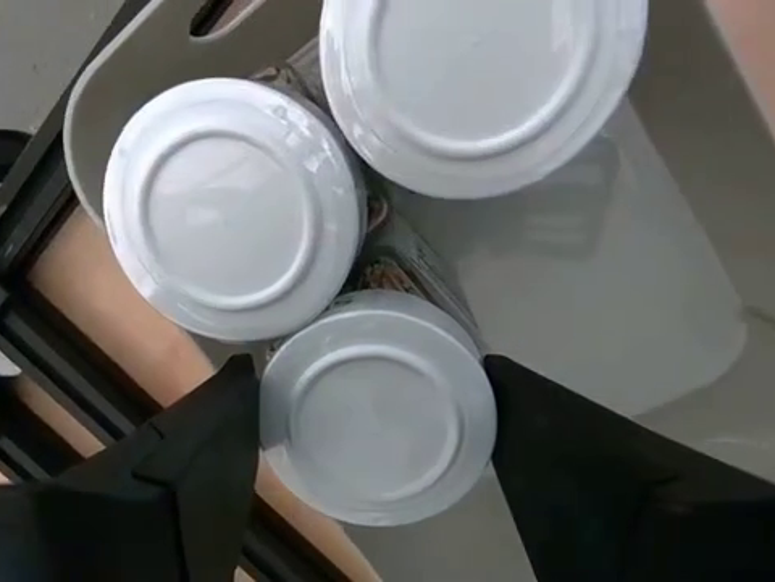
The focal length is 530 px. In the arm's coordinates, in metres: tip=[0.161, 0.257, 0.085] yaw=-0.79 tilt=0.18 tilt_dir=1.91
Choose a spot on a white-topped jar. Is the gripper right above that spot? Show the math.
White-topped jar: pixel (233, 186)
Where the gripper would land: (370, 387)
Offset right in the picture ≈ -0.023 m
Offset up in the picture ≈ 0.042 m
Picture right, in the arm's axes = (cos(yaw), sin(yaw)) = (cos(-0.79), sin(-0.79)) = (0.704, -0.710)
Picture up, in the arm's axes = (-sin(yaw), cos(yaw)) = (0.710, 0.704)
Move = offset right × picture right + offset up × picture up = -0.023 × (0.704, -0.710) + 0.042 × (0.710, 0.704) = (0.014, 0.046) m
Target = tip + move = (0.161, 0.257) + (0.014, 0.046) = (0.175, 0.303) m
Distance to move = √(0.014² + 0.046²) = 0.048 m
Lined up (within 0.02 m)? 0.048 ≥ 0.02, so no
